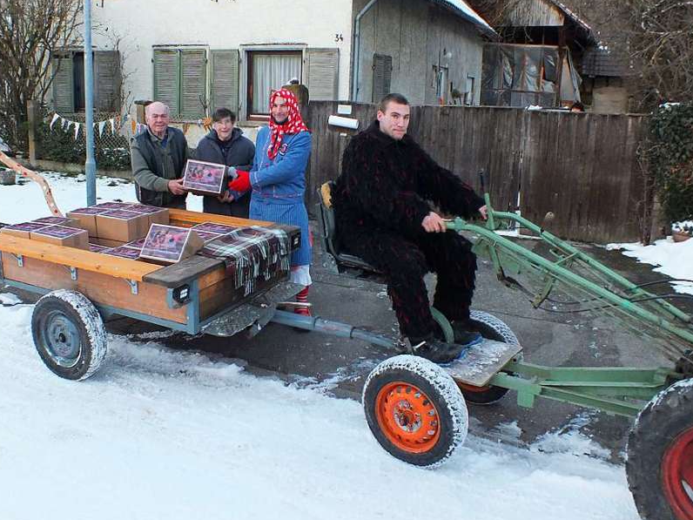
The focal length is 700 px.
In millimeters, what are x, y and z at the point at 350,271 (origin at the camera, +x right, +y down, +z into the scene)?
(25, 70, 4282)

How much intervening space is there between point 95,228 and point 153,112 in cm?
128

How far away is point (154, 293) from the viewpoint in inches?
163

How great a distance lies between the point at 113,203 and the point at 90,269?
4.60 ft

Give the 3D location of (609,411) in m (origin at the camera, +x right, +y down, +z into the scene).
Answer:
(1.26, 0.73, 3.30)

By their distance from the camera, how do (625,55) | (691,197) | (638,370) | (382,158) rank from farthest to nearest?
(625,55) > (691,197) > (382,158) > (638,370)

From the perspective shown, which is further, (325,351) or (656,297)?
(325,351)

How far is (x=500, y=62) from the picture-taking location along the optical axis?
68.6ft

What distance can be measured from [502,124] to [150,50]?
8.24m

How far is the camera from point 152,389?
4.49 meters

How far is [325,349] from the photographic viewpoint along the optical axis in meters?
5.42

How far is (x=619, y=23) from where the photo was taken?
32.4ft

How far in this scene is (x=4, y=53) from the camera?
47.3 feet

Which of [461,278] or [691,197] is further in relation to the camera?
[691,197]

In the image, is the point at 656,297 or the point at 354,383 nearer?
the point at 656,297

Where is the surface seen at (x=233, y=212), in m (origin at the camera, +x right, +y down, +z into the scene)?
(-1.01, -0.42, 6.25)

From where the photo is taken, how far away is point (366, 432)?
395 centimetres

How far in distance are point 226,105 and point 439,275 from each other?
1039cm

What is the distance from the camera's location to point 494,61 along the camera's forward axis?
20926mm

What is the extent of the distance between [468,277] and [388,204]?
82cm

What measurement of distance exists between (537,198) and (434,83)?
26.2 feet

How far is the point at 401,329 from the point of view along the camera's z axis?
13.2 ft

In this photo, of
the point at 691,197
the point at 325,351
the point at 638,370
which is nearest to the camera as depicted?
the point at 638,370
